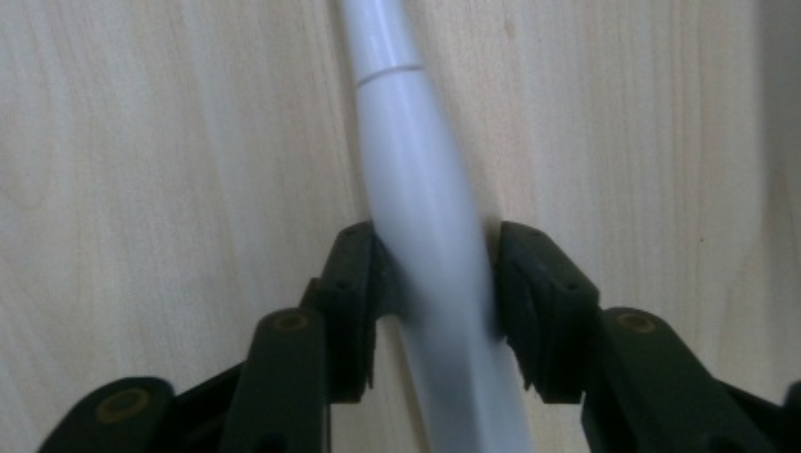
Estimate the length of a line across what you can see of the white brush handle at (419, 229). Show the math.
Real size: about 2.1 cm
Opposite edges: (382, 239), (477, 215)
Size in the image = sqrt((477 - 382)^2 + (239 - 215)^2) = 98 px
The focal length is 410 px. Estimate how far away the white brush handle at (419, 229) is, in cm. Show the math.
Depth = focal length * real size / size in the image = 410 * 2.1 / 98 = 8.8 cm
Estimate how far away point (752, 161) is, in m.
0.118
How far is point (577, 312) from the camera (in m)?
0.068
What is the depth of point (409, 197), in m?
0.084
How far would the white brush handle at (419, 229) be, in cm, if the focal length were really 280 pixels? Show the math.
Depth = focal length * real size / size in the image = 280 * 2.1 / 98 = 6.0 cm
